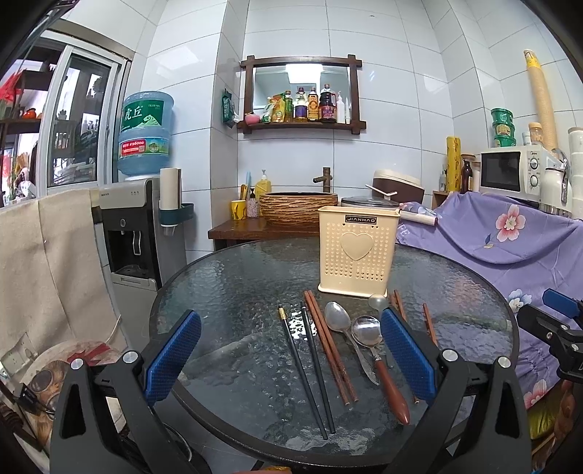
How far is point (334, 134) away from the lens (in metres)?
1.236

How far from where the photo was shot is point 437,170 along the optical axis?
122.4cm

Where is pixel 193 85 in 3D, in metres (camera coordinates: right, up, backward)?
(-0.492, 0.803, -0.832)

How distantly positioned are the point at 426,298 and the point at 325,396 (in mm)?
298

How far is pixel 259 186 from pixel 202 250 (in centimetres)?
50.3

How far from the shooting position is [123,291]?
0.837 m

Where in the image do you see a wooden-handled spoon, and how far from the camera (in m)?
[379, 359], 0.232 m

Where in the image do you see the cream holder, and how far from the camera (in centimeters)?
(356, 251), 37.9 centimeters

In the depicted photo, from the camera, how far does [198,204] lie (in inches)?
39.41

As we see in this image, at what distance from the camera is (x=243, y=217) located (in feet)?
4.071

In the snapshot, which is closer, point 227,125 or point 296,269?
point 296,269

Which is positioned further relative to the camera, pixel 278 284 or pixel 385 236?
pixel 278 284

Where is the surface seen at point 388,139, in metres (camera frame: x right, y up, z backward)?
(0.616, 0.668, -1.211)

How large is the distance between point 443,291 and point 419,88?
146.9 centimetres

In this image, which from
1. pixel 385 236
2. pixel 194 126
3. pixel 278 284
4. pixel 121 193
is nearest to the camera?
pixel 385 236

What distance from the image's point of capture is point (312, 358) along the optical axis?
0.823 ft

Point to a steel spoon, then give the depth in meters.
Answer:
(337, 323), 0.306 meters

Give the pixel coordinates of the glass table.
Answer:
(226, 292)

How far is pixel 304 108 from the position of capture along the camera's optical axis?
1124 millimetres

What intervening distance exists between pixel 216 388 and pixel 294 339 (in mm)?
128

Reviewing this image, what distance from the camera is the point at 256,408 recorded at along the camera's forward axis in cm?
17.5
